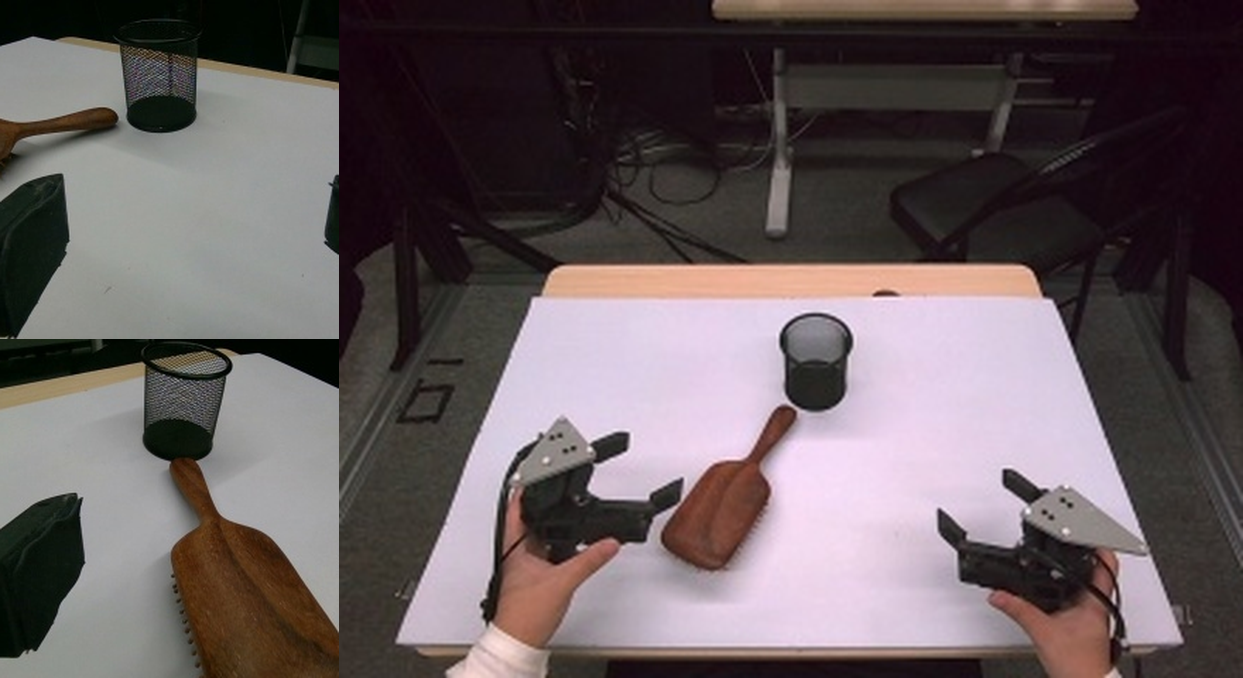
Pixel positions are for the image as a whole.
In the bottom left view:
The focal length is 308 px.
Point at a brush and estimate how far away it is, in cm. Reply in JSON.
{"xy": [249, 599], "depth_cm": 18.2}
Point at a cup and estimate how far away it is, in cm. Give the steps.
Position in the image: (185, 398)
Opposite edges: (144, 400), (220, 400)
Span in pixels = 220 − 144 = 76 px
Real span ≈ 7.7 cm
Depth = focal length × real span / span in pixels = 308 × 7.7 / 76 = 31.2 cm
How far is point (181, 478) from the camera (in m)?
0.288
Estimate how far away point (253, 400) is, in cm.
47.3
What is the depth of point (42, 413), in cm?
37.4
